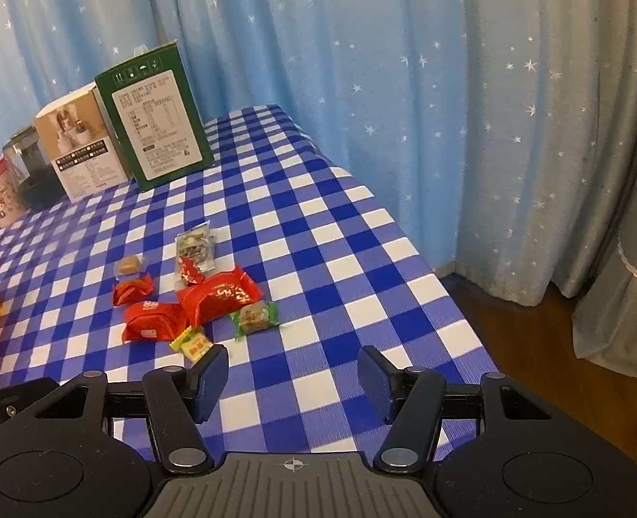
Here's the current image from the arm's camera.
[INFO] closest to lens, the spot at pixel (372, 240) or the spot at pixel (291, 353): The spot at pixel (291, 353)
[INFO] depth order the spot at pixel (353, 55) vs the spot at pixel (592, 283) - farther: The spot at pixel (592, 283)
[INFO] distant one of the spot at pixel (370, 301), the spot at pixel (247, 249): The spot at pixel (247, 249)
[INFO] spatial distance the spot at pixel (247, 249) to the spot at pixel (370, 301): 144 mm
